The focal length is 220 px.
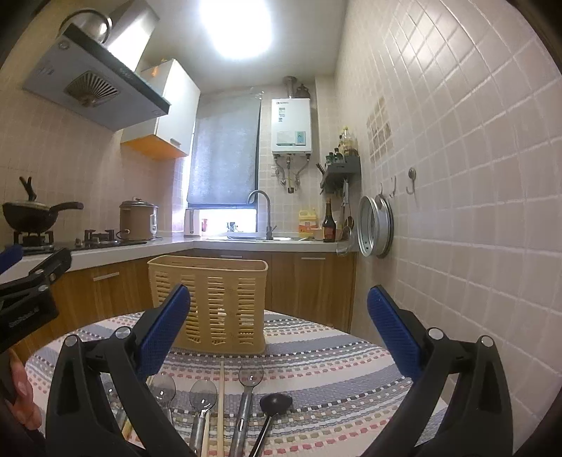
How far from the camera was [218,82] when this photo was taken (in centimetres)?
177.0

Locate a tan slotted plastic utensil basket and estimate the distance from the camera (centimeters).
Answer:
(214, 302), 29.3 centimeters

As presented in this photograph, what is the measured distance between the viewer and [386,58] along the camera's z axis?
566mm

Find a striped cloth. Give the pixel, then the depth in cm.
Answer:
(316, 359), 29.8 cm

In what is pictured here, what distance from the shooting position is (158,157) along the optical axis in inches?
63.55

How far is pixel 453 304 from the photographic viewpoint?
0.346 meters

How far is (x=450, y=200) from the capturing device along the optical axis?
15.00 inches

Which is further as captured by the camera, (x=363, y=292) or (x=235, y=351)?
(x=363, y=292)

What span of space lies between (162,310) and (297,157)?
1.872m

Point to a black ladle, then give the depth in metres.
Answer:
(276, 403), 0.187 metres

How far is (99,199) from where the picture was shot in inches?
41.19

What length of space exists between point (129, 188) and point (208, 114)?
1.128m

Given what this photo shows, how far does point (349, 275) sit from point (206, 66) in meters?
2.102

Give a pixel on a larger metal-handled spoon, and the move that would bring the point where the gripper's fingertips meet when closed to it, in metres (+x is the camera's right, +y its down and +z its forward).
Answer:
(250, 374), offset (-0.043, 0.170, 0.124)

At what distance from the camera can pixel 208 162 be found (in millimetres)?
1923

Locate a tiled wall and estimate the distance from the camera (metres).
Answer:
[457,211], 0.358 metres

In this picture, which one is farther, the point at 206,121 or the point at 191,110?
the point at 206,121

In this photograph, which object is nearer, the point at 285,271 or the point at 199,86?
the point at 285,271

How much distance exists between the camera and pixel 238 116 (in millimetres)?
1903

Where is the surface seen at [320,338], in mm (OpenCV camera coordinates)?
(75, 205, 366)

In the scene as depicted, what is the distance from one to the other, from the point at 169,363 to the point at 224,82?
7.574 ft

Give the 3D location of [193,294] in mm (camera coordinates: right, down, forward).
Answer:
(-129, 96, 290)
